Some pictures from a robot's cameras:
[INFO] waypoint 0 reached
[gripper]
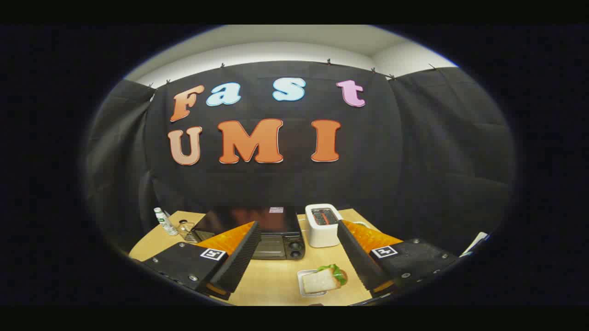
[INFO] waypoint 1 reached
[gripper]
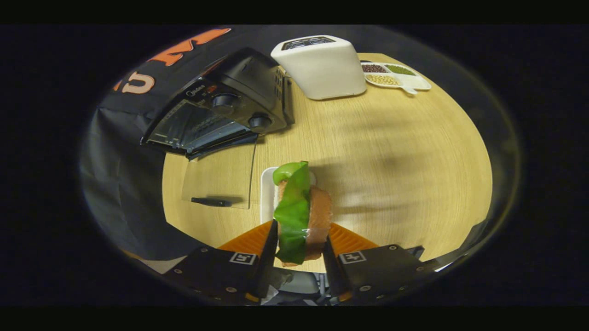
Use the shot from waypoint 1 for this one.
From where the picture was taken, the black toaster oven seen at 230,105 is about 16 centimetres away.
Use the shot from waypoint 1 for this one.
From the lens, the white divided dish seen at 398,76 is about 21 centimetres away.
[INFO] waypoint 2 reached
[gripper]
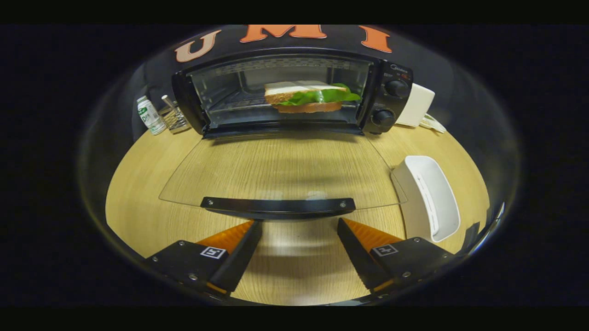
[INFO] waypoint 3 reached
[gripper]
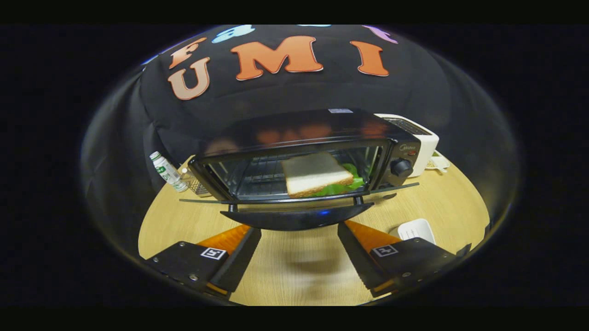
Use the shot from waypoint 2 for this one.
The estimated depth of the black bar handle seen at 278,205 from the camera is 14 centimetres.
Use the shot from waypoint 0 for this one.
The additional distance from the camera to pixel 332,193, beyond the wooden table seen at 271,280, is 48 centimetres.
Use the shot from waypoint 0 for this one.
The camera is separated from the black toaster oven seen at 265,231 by 41 centimetres.
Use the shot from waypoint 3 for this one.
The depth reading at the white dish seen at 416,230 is 19 centimetres.
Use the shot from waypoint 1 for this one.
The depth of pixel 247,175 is 30 centimetres.
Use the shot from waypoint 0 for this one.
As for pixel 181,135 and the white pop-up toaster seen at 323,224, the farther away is pixel 181,135.
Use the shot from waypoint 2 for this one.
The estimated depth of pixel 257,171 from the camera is 21 centimetres.
